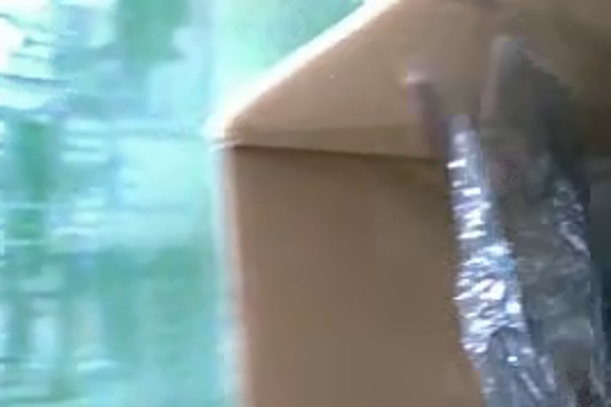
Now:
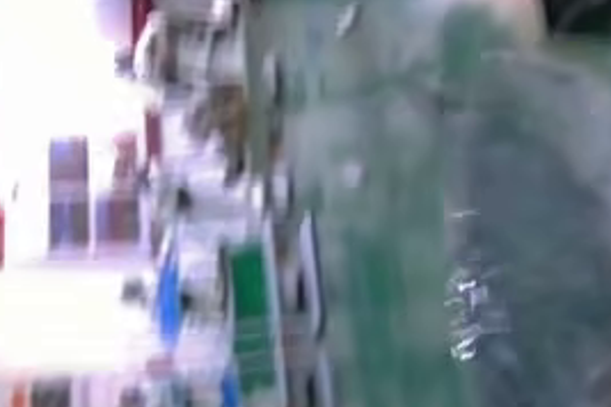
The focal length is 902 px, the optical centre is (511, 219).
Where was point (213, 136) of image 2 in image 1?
out of view
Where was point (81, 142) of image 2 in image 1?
out of view
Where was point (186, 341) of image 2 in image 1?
out of view
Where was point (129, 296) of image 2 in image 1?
out of view
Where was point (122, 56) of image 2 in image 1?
out of view
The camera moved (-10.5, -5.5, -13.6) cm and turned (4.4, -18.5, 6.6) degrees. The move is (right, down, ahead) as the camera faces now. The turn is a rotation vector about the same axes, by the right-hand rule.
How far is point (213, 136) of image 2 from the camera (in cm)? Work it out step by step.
In image 1: out of view, so can't triangulate
Depth ≈ 492.0 cm
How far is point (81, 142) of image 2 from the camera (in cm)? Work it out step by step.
In image 1: out of view, so can't triangulate
Depth ≈ 766.6 cm
